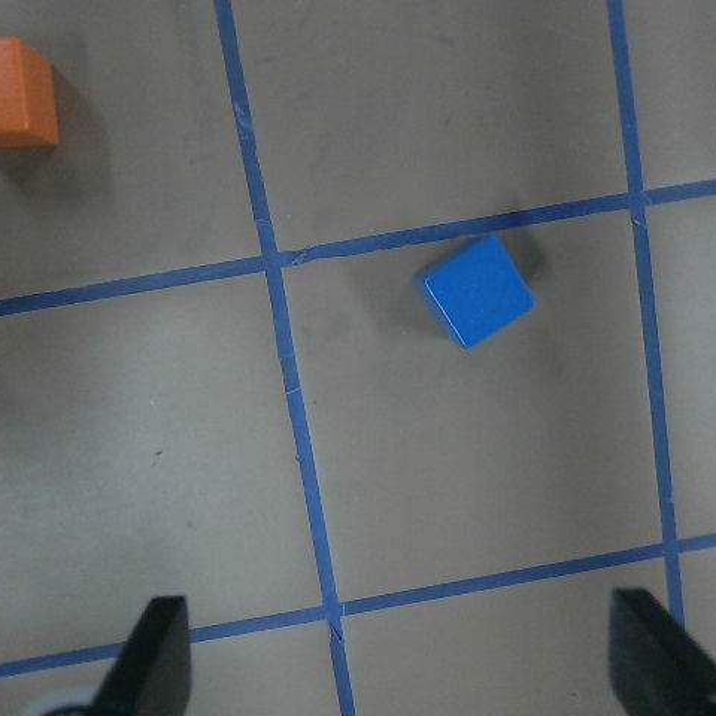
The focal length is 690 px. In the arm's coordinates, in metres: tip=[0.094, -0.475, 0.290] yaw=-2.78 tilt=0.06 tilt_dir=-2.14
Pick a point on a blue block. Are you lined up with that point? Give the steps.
Blue block: pixel (478, 291)
Where the gripper would land: (341, 412)
Gap right in the image: about 0.078 m
Gap up in the image: about 0.075 m
Image right, in the arm's axes = (cos(yaw), sin(yaw)) = (cos(-2.78), sin(-2.78)) = (-0.935, -0.354)
Image up, in the arm's axes = (-sin(yaw), cos(yaw)) = (0.354, -0.935)
Move = gap right * image right + gap up * image up = 0.078 * (-0.935, -0.354) + 0.075 * (0.354, -0.935) = (-0.046, -0.098) m
New position = tip + move = (0.094, -0.475) + (-0.046, -0.098) = (0.048, -0.573) m
Distance to move = sqrt((-0.046)^2 + (-0.098)^2) = 0.108 m
Lined up (within 0.02 m)? 0.108 >= 0.02, so no
